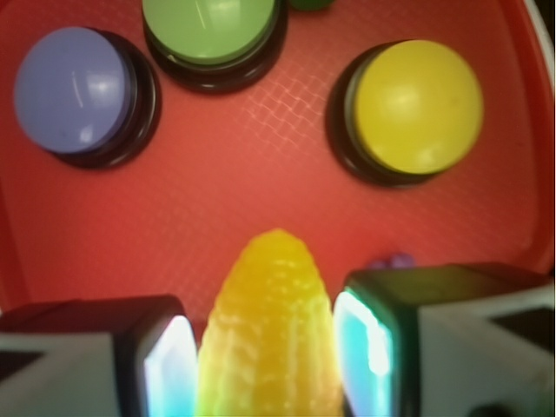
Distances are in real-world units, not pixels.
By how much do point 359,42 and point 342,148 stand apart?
2.78 inches

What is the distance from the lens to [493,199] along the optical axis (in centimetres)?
18.5

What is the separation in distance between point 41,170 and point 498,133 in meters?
0.308

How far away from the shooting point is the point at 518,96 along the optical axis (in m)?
0.178

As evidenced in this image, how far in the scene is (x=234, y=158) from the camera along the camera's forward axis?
0.182m

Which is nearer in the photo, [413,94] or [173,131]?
[413,94]

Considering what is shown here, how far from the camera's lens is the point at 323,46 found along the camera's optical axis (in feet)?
0.571

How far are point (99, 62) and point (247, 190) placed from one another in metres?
0.109

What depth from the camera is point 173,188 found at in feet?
0.604

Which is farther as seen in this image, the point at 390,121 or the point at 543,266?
the point at 543,266

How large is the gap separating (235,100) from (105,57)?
76 millimetres

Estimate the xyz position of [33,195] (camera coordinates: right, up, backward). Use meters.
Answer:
(-0.157, 0.012, -0.184)

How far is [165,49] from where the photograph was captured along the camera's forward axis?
0.490 feet

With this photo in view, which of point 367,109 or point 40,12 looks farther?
point 40,12

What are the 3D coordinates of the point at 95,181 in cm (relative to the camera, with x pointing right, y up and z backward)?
(-11.0, 2.1, -18.4)

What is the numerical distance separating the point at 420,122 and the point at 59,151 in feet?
0.645

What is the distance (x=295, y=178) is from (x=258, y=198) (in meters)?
0.027

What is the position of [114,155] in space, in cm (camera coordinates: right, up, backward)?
(-9.1, 3.5, -17.1)

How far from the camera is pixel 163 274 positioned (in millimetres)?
190

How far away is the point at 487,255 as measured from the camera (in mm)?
189

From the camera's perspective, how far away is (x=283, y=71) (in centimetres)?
17.6
